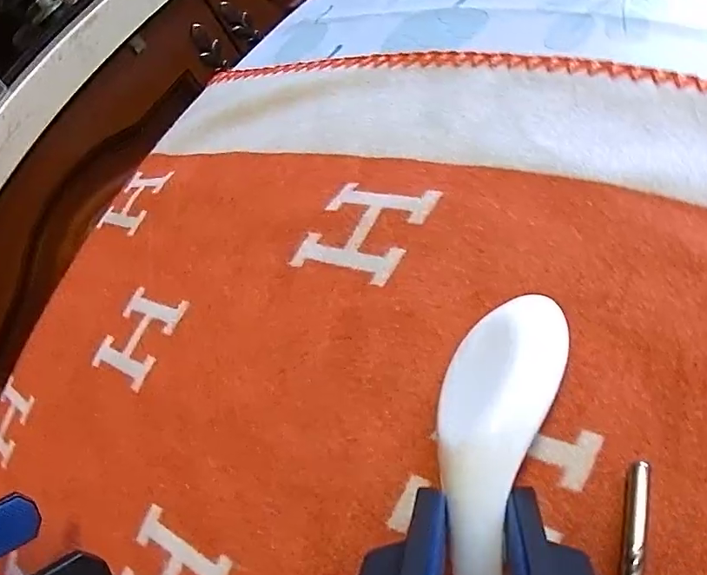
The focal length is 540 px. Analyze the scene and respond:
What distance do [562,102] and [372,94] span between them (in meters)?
0.097

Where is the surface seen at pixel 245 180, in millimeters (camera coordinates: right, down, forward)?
(-55, -54, 259)

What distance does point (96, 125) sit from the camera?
0.371 meters

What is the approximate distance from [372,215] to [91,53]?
28.7 centimetres

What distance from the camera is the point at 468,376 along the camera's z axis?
0.137 meters

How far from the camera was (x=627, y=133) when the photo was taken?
17.8 cm

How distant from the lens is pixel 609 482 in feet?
0.383

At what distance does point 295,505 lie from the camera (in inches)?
6.02

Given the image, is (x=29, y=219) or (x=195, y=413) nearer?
(x=195, y=413)

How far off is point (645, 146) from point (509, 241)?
66 millimetres

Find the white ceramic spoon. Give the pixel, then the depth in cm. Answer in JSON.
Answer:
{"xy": [493, 452], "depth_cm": 11.4}

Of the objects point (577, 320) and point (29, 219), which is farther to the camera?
point (29, 219)

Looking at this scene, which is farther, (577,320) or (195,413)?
(195,413)

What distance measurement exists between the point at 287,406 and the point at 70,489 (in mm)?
123

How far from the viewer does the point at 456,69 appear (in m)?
0.241

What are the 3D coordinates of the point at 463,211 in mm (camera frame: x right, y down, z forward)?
(38, -28, 187)

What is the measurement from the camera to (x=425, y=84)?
0.243m

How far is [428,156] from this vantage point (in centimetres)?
21.1
